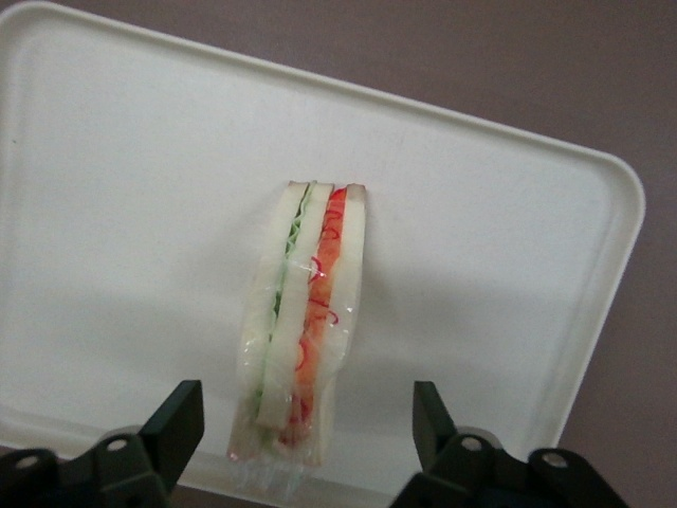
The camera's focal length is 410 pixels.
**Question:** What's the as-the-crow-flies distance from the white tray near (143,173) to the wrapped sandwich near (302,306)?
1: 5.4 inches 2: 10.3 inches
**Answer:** 1

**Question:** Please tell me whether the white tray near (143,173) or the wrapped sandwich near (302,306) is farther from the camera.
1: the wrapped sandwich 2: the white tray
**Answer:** 2

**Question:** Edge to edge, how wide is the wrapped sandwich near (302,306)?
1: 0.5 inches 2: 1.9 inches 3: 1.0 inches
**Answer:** 2

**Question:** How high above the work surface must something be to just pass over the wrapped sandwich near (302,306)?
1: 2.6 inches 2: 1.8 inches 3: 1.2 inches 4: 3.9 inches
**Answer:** 4

